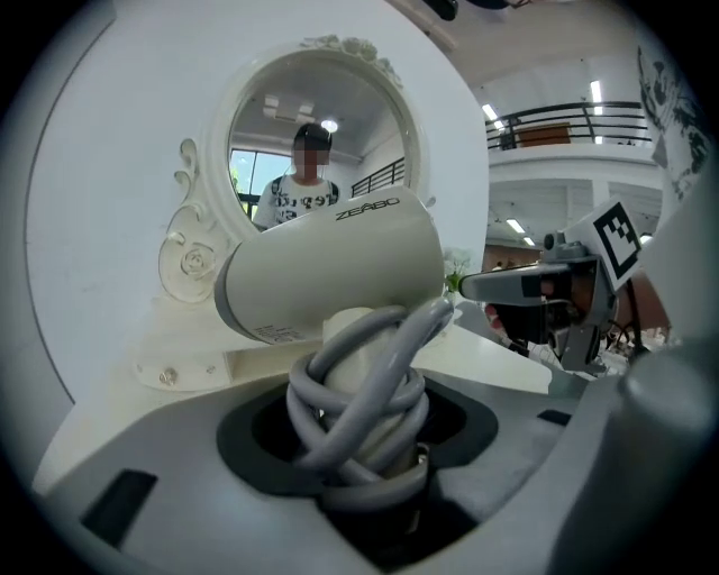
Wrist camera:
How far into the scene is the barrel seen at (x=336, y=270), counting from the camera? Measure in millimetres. 95
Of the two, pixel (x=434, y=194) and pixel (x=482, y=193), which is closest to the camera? pixel (x=434, y=194)
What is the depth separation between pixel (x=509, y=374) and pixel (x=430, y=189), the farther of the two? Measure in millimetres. 134
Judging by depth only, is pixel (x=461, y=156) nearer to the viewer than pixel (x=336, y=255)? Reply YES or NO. NO
